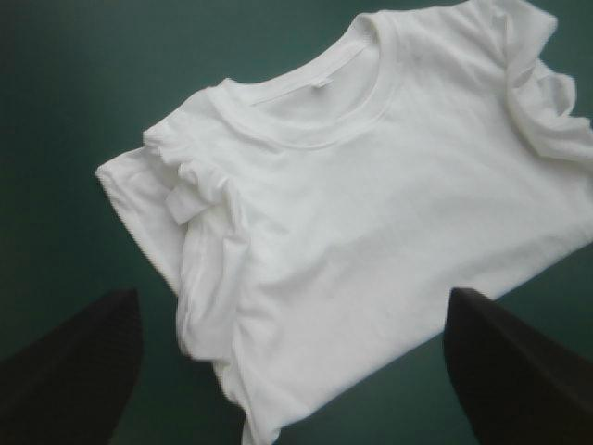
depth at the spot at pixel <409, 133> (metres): 0.43
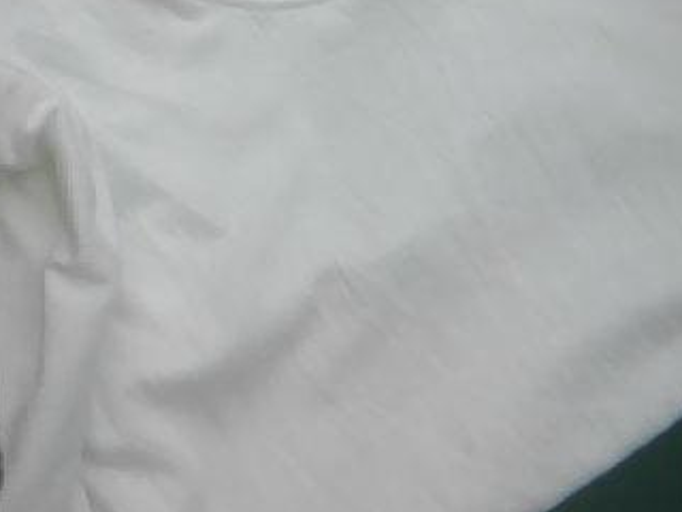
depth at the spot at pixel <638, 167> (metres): 0.38
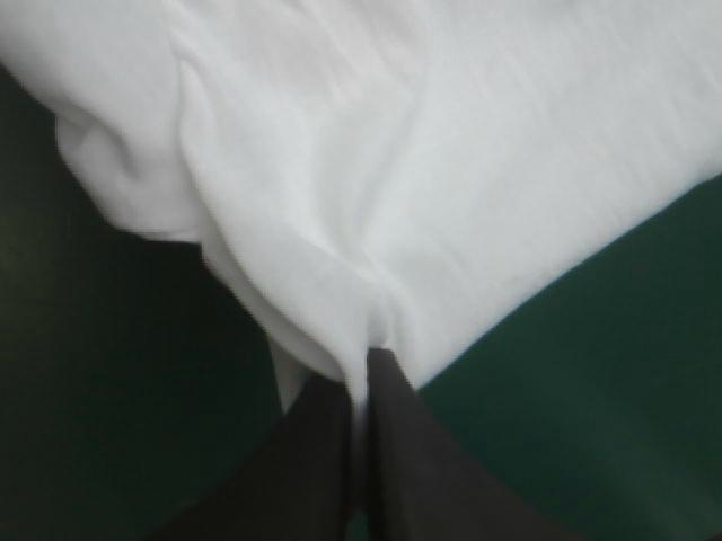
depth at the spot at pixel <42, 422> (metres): 0.16
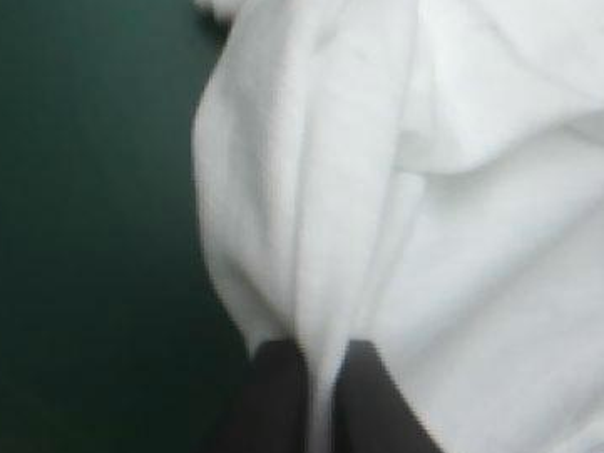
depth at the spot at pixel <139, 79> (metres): 0.24
